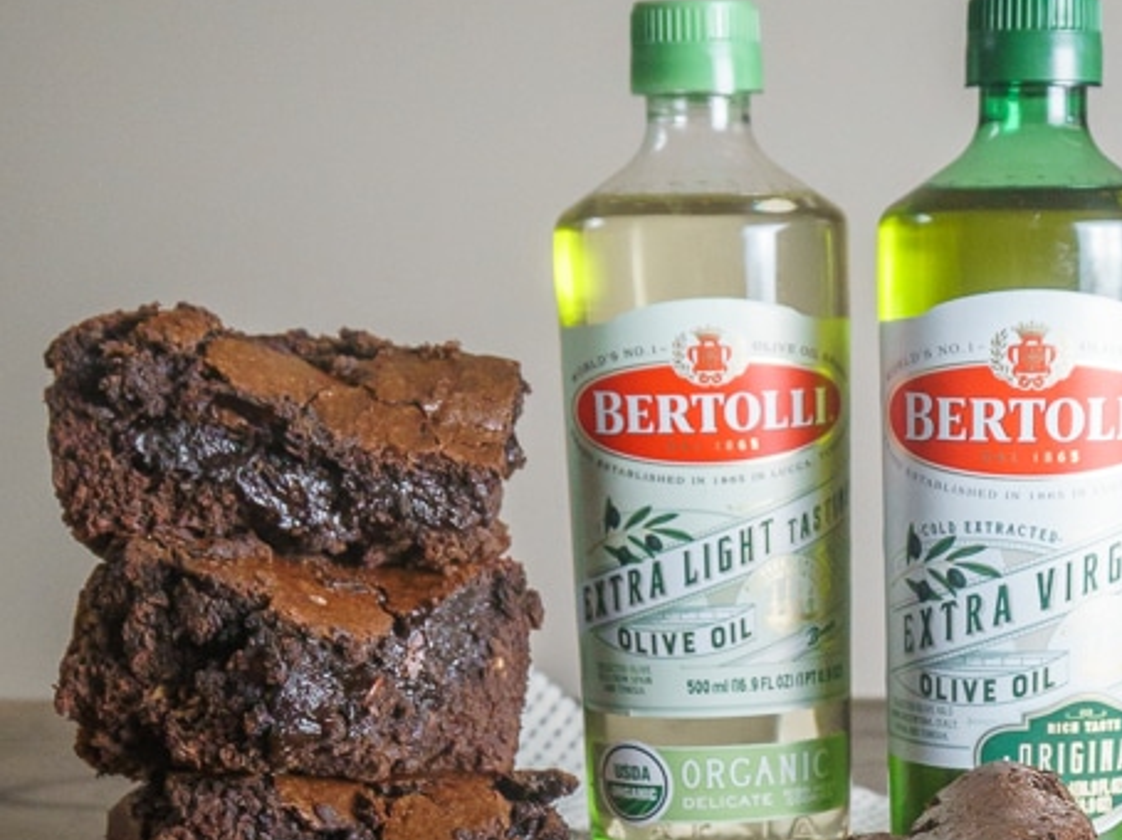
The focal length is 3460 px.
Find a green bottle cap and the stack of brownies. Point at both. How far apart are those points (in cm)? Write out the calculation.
Green bottle cap: pixel (1034, 35), depth: about 86.5 cm
Stack of brownies: pixel (300, 660), depth: about 81.5 cm
Difference across the image: about 23.7 cm
Depth difference = 86.5 - 81.5 = 5.0 cm
Total distance = sqrt(difference across the image^2 + depth difference^2) = sqrt(23.7^2 + 5.0^2) = 24.2 cm
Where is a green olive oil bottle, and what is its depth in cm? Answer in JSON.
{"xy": [1034, 445], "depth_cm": 86.9}
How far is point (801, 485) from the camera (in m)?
0.915
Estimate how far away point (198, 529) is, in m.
0.834
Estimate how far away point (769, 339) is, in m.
0.902
